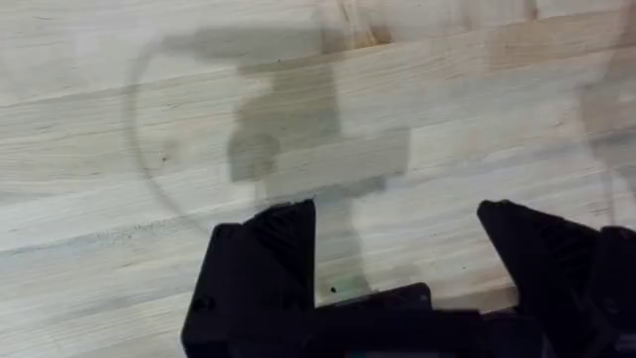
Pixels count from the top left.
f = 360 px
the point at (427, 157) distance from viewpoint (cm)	41.3
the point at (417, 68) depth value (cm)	38.4
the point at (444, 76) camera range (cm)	39.1
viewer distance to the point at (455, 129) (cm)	40.9
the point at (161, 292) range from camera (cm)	40.8
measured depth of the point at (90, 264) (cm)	38.6
